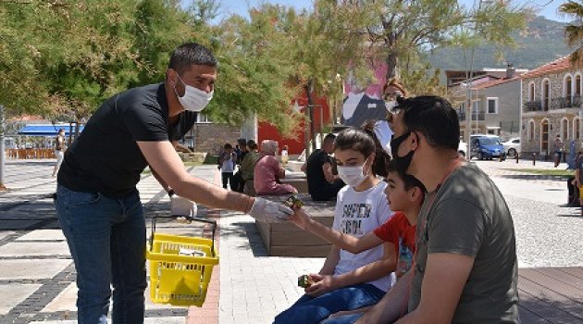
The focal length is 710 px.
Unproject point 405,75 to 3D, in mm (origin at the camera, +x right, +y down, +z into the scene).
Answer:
(2973, -2251, 18391)

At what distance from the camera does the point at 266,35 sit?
14.8 m

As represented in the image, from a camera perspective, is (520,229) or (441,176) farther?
(520,229)

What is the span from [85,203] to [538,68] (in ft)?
192

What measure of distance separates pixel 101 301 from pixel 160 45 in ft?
28.2

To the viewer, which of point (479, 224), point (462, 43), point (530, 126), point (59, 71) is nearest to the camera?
point (479, 224)

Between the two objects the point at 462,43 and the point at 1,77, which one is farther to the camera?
the point at 462,43

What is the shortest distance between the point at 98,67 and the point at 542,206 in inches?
393

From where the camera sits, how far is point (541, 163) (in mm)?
45250

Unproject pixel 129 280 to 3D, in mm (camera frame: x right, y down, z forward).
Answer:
(-879, 639, 3826)

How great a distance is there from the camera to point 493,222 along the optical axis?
1.98m

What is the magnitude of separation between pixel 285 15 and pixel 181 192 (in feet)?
65.7

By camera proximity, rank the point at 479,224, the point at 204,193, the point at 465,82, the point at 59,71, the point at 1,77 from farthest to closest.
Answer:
the point at 465,82, the point at 59,71, the point at 1,77, the point at 204,193, the point at 479,224

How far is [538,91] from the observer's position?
5650 cm

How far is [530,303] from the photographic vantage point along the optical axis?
220 inches

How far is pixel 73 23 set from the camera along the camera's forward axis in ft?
28.0

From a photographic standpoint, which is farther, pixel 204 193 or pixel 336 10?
pixel 336 10

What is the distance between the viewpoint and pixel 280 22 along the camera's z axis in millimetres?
22312

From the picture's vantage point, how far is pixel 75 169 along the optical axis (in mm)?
3504

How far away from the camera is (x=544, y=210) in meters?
14.6

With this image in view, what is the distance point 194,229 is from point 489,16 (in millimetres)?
8072

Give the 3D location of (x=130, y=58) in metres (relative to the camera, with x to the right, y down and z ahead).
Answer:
(-2.33, -1.50, 10.27)

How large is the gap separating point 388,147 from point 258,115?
8.54 m
